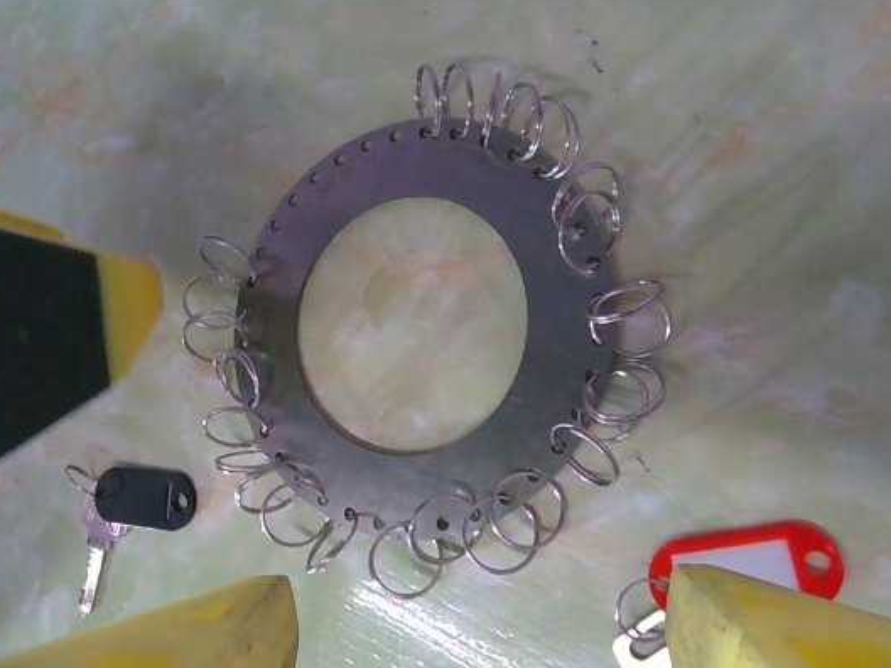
Suppose the black-headed key @ x=135, y=495 slid a tiny bit right within the picture. Would its on-screen distance from the red-tagged key @ x=795, y=555 grow?

no

If every pixel's x is replaced by the image width minus x, which side of the red-tagged key @ x=795, y=555 does the black-headed key @ x=135, y=495 land on, left or right?

right

